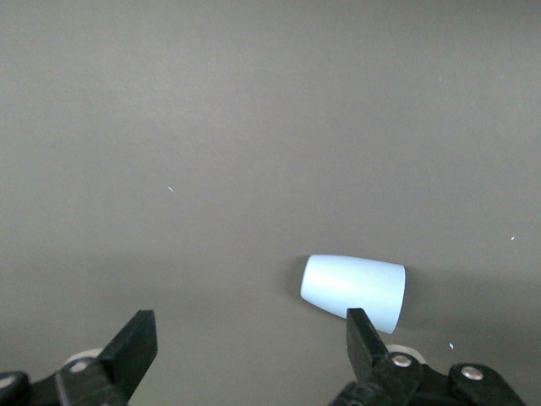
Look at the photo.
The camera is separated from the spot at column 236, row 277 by 44.2 cm.
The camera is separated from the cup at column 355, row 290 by 34.9 cm.
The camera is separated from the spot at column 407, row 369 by 10.1 cm.
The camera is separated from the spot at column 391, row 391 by 8.8 cm.
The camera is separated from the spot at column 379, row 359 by 11.2 cm.
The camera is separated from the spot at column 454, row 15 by 37.1 cm.
